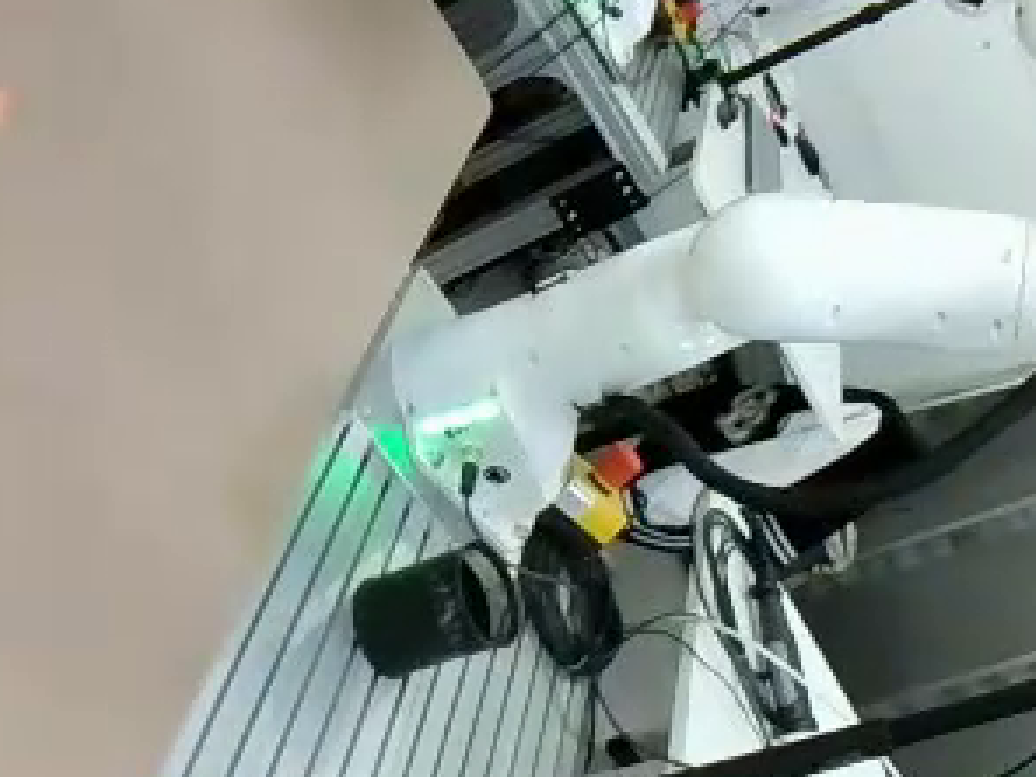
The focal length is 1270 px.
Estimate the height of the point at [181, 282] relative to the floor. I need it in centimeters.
0.0 centimeters

